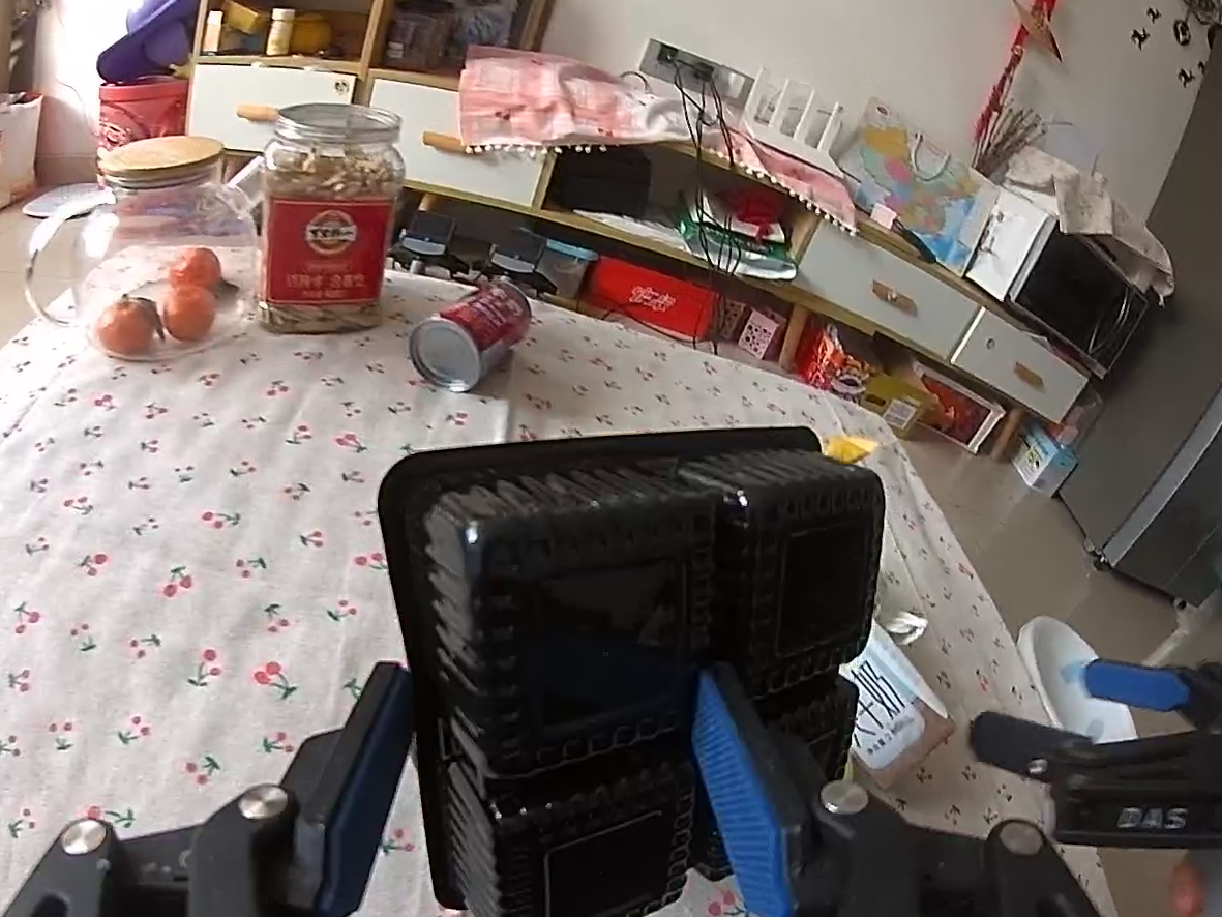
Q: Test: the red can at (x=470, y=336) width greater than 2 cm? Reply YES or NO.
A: YES
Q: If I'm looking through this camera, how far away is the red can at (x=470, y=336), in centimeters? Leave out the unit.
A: 36.7
